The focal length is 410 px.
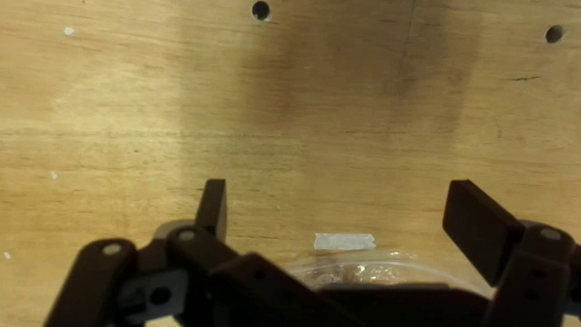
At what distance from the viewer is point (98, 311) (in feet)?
0.271

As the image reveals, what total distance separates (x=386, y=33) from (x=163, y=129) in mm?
135

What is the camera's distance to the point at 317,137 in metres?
0.242

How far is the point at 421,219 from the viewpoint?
0.268 m

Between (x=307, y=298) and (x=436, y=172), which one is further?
(x=436, y=172)

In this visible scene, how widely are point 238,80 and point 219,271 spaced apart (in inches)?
6.00

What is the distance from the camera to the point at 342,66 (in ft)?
0.742

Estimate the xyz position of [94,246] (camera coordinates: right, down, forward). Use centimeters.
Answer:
(-5.1, 2.2, 10.4)

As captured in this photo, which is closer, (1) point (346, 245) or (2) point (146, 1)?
(2) point (146, 1)

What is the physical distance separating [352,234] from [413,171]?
0.057 meters

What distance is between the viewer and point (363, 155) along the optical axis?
248mm

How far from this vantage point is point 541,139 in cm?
25.1

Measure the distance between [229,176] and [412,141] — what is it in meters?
0.111

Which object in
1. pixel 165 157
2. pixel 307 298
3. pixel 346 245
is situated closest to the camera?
pixel 307 298

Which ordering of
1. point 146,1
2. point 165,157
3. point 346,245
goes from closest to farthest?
point 146,1, point 165,157, point 346,245

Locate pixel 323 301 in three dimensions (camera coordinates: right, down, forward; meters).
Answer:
(0.006, 0.027, 0.081)

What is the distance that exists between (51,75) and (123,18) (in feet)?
0.174

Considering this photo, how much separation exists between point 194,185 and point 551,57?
0.215 meters

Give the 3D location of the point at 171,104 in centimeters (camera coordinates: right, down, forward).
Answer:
(-6.8, -3.4, 22.8)

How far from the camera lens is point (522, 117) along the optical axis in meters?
0.245

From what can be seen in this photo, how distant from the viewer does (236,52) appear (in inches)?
8.65

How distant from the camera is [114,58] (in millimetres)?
217

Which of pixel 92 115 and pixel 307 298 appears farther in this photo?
pixel 92 115
